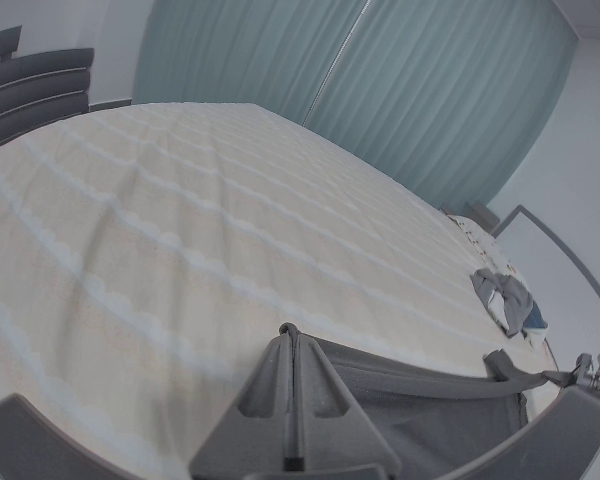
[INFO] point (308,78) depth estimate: 45.5 inches
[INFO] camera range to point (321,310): 8.0 inches
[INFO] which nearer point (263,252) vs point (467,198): point (263,252)
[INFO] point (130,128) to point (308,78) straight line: 51.7 inches
